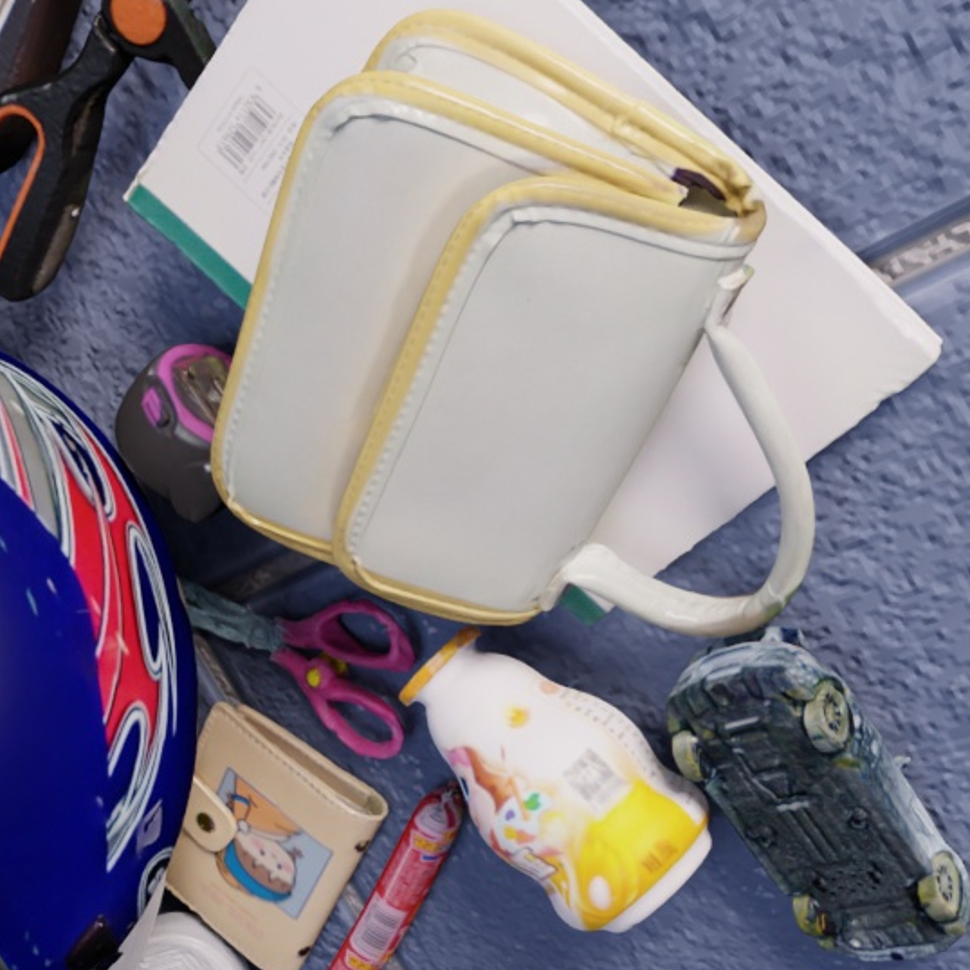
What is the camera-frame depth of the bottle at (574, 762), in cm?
55.4
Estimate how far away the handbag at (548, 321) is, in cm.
46.9
